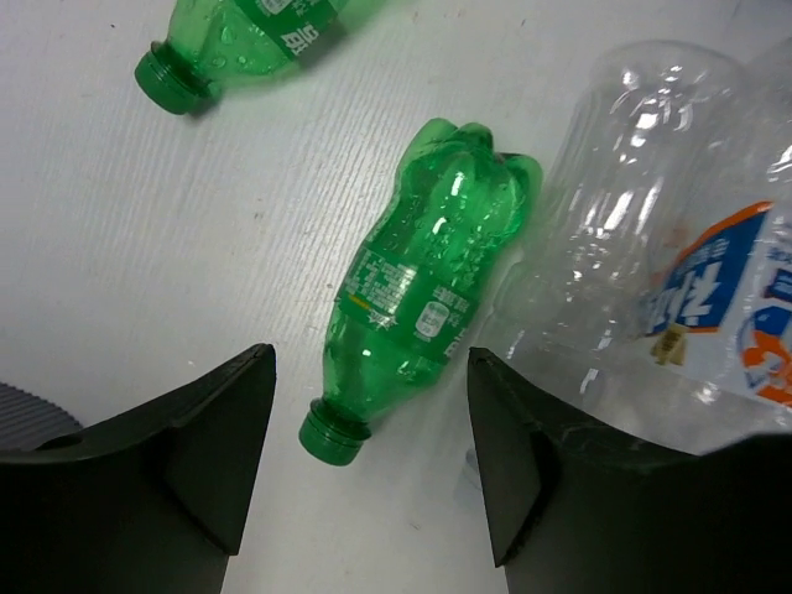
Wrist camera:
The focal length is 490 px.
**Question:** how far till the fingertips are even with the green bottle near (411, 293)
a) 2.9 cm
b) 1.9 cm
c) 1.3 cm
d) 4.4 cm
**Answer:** d) 4.4 cm

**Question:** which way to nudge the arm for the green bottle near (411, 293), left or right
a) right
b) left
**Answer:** a) right

